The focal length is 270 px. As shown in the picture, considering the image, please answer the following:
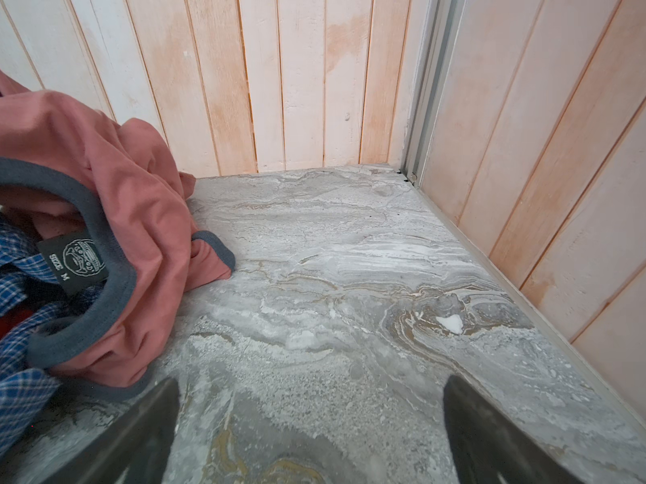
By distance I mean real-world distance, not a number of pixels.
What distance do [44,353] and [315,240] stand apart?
0.237 meters

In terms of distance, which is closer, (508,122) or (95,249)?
(95,249)

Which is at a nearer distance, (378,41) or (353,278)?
(353,278)

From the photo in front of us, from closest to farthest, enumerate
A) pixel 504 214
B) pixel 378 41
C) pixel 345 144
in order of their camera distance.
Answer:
pixel 504 214
pixel 378 41
pixel 345 144

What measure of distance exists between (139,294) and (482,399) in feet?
0.661

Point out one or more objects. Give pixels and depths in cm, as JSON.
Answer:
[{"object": "salmon garment", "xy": [87, 167], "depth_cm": 18.1}]

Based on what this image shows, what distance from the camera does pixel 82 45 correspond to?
339mm

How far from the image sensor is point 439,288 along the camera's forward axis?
0.886ft

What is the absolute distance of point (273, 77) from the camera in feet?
1.331

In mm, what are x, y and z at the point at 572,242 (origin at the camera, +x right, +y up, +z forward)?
(246, 0, 280)

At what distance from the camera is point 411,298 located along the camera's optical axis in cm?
25.9

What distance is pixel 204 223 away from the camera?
34.4 cm

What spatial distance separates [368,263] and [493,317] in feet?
0.392

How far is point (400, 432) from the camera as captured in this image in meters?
0.177

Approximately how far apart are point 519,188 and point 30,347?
0.453 metres

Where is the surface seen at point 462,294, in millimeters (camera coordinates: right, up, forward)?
(132, -47, 265)

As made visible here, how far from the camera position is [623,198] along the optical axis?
0.781 feet

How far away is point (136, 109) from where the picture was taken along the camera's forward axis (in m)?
0.390
